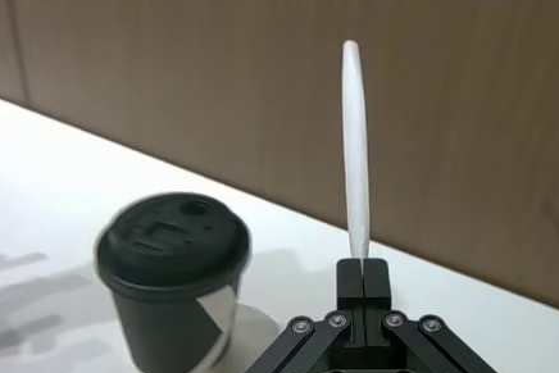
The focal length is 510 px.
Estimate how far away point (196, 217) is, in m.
0.31
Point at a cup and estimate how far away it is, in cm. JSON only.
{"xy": [175, 251], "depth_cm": 28.1}
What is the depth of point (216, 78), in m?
0.51
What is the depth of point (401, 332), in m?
0.14
